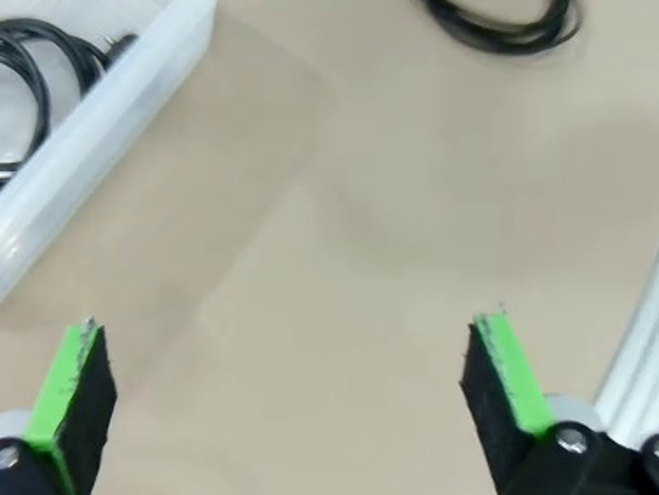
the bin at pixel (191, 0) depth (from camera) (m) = 0.344
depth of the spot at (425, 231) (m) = 0.441
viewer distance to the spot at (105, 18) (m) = 0.450
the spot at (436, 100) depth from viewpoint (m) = 0.473
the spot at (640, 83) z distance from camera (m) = 0.509
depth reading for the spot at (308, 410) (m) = 0.397
